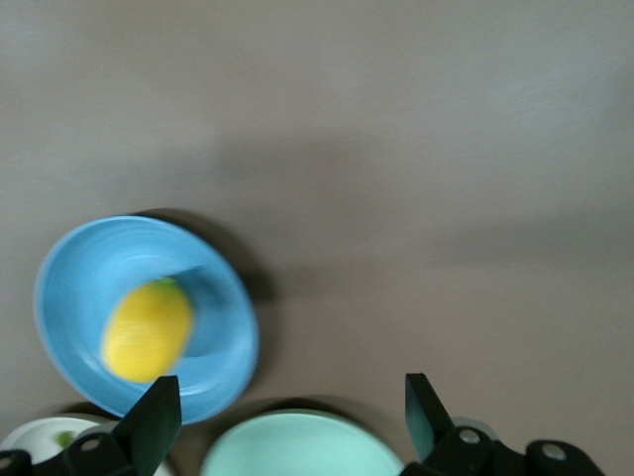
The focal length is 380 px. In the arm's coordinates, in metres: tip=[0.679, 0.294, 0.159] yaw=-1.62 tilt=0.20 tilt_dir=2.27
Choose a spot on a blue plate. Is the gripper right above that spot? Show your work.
Blue plate: pixel (117, 253)
Going straight down, the gripper lands at: (332, 264)
Gap right in the picture ≈ -0.186 m
Gap up in the picture ≈ 0.007 m
Picture right, in the arm's axes = (cos(yaw), sin(yaw)) = (cos(-1.62), sin(-1.62)) = (-0.049, -0.999)
Picture up, in the arm's axes = (-sin(yaw), cos(yaw)) = (0.999, -0.049)
Move = gap right × picture right + gap up × picture up = -0.186 × (-0.049, -0.999) + 0.007 × (0.999, -0.049) = (0.016, 0.185) m
Goal = tip + move = (0.679, 0.294) + (0.016, 0.185) = (0.695, 0.479) m
Distance to move = √(0.016² + 0.185²) = 0.186 m
Lined up (within 0.02 m)? 0.186 ≥ 0.02, so no
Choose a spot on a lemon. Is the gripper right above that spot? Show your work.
Lemon: pixel (149, 331)
Going straight down, the gripper lands at: (332, 264)
Gap right in the picture ≈ -0.134 m
Gap up in the picture ≈ -0.041 m
Picture right, in the arm's axes = (cos(yaw), sin(yaw)) = (cos(-1.62), sin(-1.62)) = (-0.049, -0.999)
Picture up, in the arm's axes = (-sin(yaw), cos(yaw)) = (0.999, -0.049)
Move = gap right × picture right + gap up × picture up = -0.134 × (-0.049, -0.999) + (-0.041) × (0.999, -0.049) = (-0.034, 0.136) m
Goal = tip + move = (0.679, 0.294) + (-0.034, 0.136) = (0.645, 0.430) m
Distance to move = √((-0.034)² + 0.136²) = 0.140 m
Lined up (within 0.02 m)? 0.140 ≥ 0.02, so no
